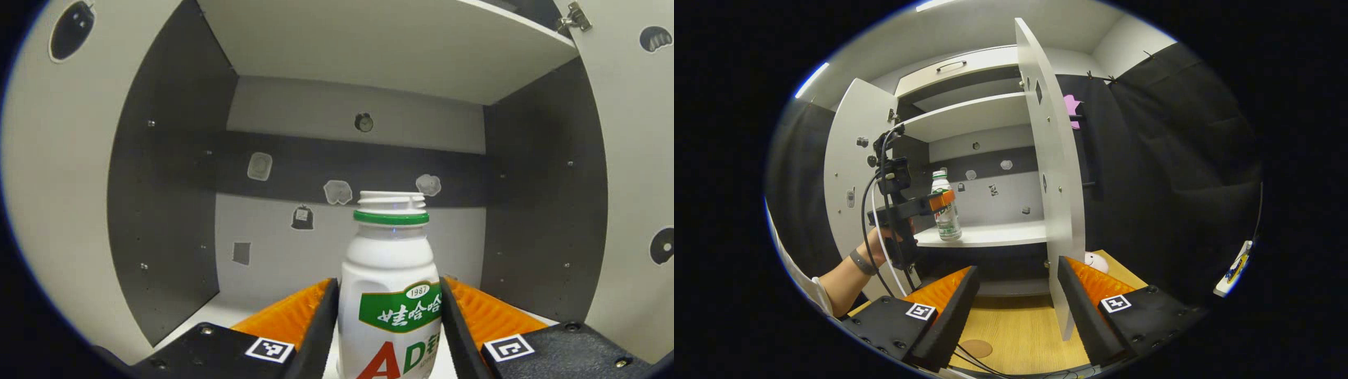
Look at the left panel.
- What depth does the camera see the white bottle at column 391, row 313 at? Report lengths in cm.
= 11.0
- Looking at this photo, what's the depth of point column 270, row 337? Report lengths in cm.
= 9.3
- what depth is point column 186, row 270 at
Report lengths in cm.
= 29.0
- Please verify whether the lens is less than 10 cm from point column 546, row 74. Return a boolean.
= False
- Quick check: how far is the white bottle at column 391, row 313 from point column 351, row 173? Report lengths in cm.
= 32.1
